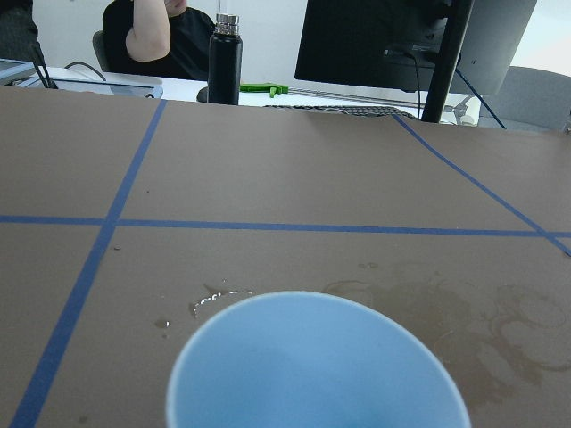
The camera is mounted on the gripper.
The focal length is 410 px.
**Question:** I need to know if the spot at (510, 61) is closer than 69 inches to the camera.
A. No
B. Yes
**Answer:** B. Yes

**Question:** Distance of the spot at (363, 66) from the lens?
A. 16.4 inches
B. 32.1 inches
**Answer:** B. 32.1 inches

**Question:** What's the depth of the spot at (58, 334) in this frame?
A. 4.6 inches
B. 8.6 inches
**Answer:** B. 8.6 inches

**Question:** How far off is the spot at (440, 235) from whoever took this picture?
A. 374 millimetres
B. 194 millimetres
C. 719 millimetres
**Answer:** A. 374 millimetres

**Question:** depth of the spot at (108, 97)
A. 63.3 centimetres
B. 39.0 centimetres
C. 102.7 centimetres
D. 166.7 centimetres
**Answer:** A. 63.3 centimetres

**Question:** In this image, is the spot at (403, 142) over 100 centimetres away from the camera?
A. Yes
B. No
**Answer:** B. No

